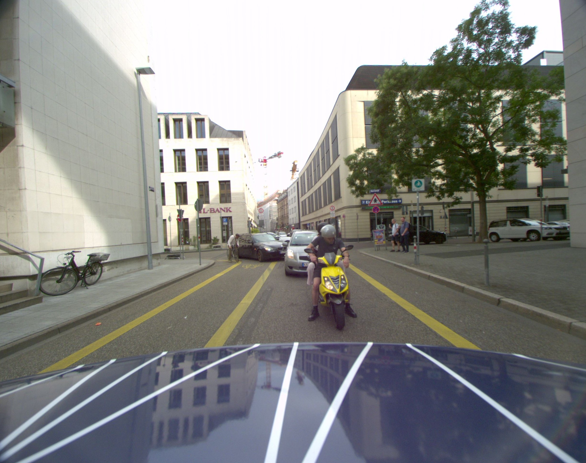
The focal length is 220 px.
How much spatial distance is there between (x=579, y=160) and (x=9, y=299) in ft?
59.5

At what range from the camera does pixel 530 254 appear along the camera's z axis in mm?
8619

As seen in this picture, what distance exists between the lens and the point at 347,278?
341 cm

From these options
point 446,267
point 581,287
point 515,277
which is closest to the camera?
point 581,287

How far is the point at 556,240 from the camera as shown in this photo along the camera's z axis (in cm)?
1374

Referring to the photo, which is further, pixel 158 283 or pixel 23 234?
pixel 158 283

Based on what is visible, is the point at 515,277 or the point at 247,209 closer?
the point at 515,277

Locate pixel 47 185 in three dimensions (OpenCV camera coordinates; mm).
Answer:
(-6346, -1184, 5795)

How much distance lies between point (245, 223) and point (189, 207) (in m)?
6.40

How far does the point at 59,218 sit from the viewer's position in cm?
605

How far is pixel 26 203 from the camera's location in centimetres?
529

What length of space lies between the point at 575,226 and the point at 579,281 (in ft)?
19.5

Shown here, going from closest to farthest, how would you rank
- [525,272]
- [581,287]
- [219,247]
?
1. [581,287]
2. [525,272]
3. [219,247]

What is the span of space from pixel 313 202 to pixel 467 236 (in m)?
28.1

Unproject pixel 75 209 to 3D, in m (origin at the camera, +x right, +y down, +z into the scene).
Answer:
(-6.37, -0.64, 6.55)

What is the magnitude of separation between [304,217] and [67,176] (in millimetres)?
54208

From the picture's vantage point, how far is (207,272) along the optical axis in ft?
32.2

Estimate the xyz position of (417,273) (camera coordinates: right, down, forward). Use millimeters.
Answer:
(4166, 1394, 7262)

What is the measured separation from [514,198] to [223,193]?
37.2m

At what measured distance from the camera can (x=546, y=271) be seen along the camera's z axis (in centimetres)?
593

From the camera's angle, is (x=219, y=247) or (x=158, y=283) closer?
(x=158, y=283)

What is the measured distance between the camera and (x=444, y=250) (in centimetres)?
1179

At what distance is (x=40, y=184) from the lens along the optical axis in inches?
221
